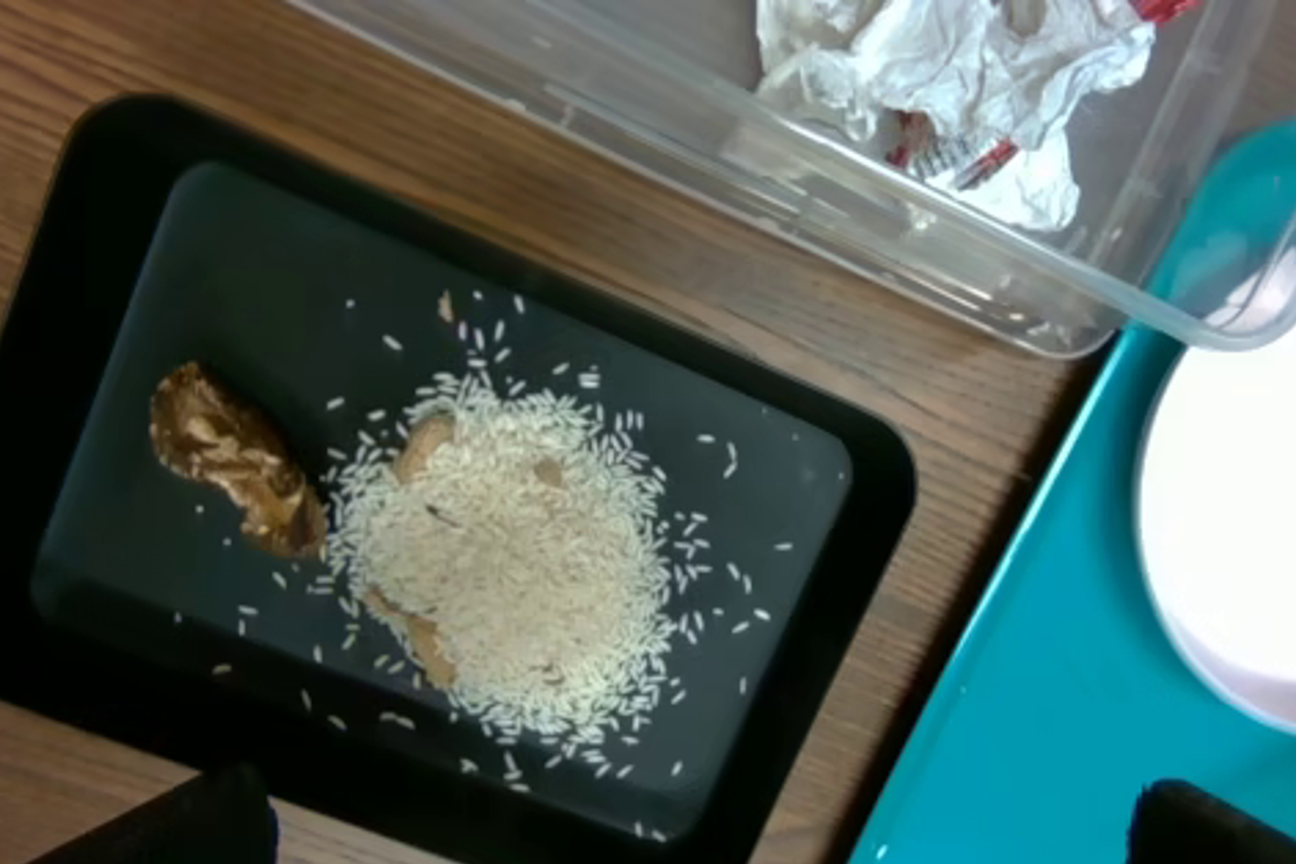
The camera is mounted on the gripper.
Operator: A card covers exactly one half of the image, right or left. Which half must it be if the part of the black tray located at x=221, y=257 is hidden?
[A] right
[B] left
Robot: [B]
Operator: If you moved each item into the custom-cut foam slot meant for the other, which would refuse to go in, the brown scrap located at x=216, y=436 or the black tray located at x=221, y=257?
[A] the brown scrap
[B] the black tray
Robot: [B]
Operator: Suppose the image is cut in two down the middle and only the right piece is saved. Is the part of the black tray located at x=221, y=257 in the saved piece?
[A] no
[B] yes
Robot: [A]
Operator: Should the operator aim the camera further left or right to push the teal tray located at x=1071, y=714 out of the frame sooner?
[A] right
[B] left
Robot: [B]
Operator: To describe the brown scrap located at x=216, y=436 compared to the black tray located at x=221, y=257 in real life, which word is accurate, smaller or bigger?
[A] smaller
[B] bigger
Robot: [A]
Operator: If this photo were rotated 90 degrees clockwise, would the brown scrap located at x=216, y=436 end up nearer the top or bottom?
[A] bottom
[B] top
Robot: [B]
